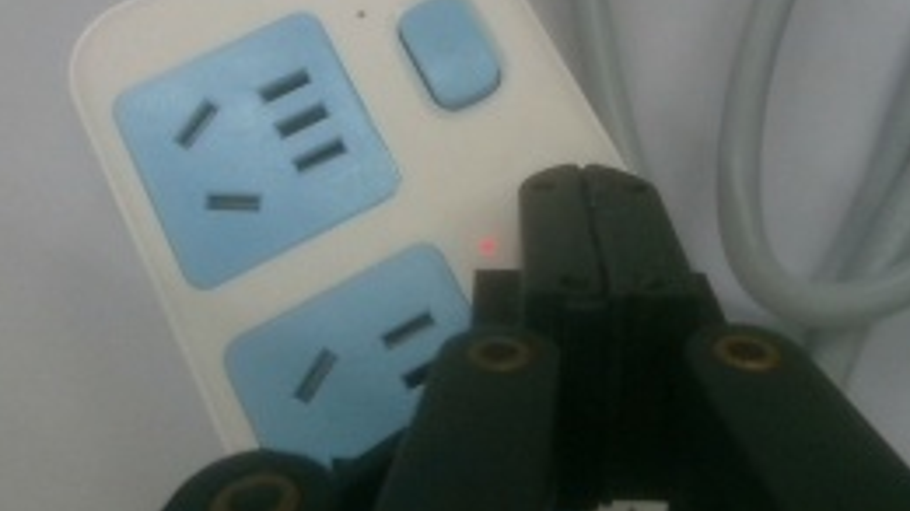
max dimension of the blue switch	1.8 cm
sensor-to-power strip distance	11.4 cm
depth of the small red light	11.2 cm
